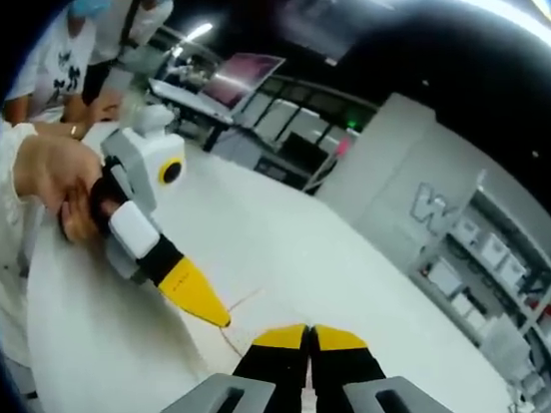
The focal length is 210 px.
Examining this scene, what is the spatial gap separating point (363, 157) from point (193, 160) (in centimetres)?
263.3

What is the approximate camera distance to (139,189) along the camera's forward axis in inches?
5.93

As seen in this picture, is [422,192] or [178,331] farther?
[422,192]

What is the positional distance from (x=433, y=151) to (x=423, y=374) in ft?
9.59

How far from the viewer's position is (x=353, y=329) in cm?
27.6

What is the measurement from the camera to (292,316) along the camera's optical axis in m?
0.24

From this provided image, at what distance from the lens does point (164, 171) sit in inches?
6.49

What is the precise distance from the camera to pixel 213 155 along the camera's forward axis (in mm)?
700

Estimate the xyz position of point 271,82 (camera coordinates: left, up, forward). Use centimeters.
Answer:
(23.3, 341.7, 510.3)

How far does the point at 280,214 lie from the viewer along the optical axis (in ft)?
1.87

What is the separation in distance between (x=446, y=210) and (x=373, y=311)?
2546mm

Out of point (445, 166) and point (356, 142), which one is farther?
point (356, 142)

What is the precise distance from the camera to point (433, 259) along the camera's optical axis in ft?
5.97

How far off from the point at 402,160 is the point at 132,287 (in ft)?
9.61

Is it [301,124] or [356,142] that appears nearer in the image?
[356,142]

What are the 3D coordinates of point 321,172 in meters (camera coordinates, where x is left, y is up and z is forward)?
(-0.655, 0.500, 2.961)

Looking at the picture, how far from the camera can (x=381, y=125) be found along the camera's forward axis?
258.7 centimetres

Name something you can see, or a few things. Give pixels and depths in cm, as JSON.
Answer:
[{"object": "lit screen", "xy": [246, 75], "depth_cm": 59.9}]
